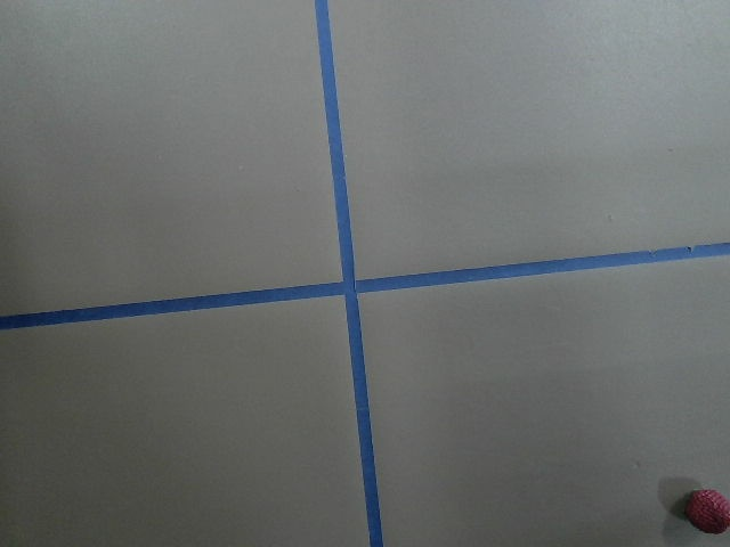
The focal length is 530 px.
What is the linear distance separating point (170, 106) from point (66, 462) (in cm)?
27.7

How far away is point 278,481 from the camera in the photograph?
0.398 meters

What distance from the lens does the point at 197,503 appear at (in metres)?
0.396

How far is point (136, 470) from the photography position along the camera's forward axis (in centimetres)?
39.5

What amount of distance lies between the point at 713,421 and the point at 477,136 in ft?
0.936

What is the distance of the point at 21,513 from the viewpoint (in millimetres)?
393

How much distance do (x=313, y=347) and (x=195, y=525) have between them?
0.523 feet

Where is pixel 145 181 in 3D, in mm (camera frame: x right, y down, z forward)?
(-166, -71, 399)

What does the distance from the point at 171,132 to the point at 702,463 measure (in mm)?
478

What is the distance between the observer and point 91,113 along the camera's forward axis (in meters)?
0.399

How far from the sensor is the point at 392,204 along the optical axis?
15.89 inches

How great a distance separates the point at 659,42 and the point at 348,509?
43.2 centimetres

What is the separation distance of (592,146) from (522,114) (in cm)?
5.9

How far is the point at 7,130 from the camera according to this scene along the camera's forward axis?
39.7 centimetres

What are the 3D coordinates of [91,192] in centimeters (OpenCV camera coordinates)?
(-20.5, -6.4, 39.8)

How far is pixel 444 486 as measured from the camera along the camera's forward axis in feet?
1.316

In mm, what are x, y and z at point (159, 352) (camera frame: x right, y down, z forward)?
(-155, 57, 397)

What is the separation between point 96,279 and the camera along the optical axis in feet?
1.303
